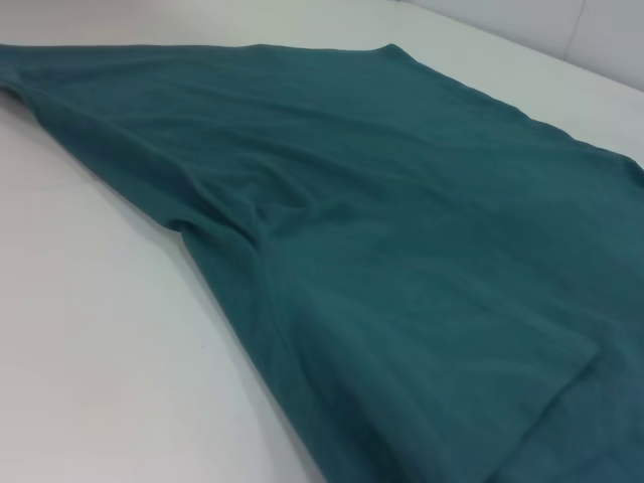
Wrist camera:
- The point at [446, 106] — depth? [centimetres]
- 67.8cm
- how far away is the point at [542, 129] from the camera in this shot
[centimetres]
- 64.8cm
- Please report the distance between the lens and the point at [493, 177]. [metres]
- 0.521m
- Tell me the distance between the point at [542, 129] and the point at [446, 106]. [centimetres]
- 10.4cm
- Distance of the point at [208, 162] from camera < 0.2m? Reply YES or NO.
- NO
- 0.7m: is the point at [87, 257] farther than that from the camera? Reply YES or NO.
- NO
